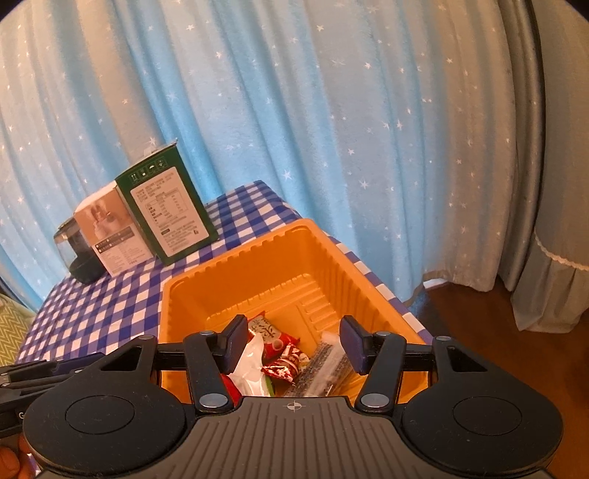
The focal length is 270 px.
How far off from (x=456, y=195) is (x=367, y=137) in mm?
462

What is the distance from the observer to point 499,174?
0.74m

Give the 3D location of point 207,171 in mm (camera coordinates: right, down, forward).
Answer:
(-247, -241, 742)

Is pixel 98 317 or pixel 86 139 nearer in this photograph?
pixel 98 317

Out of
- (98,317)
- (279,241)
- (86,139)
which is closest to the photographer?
(279,241)

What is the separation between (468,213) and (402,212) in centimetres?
34.0

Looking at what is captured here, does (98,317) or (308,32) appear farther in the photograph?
(308,32)

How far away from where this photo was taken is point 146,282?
47.9 cm

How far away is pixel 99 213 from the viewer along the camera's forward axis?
482mm

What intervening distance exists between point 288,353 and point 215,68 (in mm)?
673

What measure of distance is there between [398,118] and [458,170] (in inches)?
13.37

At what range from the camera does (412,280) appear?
1.08m

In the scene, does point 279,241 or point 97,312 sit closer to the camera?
point 279,241

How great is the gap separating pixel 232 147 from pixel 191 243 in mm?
333

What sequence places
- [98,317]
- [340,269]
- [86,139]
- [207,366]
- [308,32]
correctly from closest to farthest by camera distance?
1. [207,366]
2. [340,269]
3. [98,317]
4. [308,32]
5. [86,139]

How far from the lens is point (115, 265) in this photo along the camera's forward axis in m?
0.55

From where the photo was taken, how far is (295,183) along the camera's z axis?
835mm

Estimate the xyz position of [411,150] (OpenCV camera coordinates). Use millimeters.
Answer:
(364, -326, 759)

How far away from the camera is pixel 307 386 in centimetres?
21.9

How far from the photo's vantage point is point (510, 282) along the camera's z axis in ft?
3.16

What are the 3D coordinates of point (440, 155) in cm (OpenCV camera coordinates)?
(50.2, -34.3, 80.7)

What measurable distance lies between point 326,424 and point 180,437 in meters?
0.03

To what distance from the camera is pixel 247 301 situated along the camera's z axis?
1.192ft
